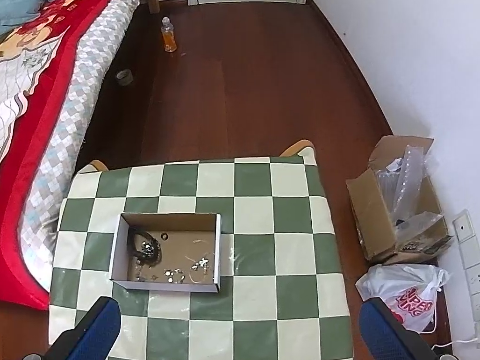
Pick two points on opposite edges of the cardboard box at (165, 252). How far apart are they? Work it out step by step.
Actual span ~ 19.3 cm
Endpoints: (112, 251), (219, 253)
Span in pixels = sqrt((219 - 112)**2 + (253 - 251)**2) = 107 px
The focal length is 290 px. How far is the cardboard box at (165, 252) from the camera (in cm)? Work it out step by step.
Distance from the camera = focal length * actual span / span in pixels = 290 * 19.3 / 107 = 52.3 cm
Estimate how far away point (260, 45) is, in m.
1.537
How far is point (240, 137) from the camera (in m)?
1.210
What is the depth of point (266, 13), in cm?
175.1
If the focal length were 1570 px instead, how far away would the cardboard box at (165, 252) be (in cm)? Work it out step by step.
Distance from the camera = focal length * actual span / span in pixels = 1570 * 19.3 / 107 = 283.2 cm
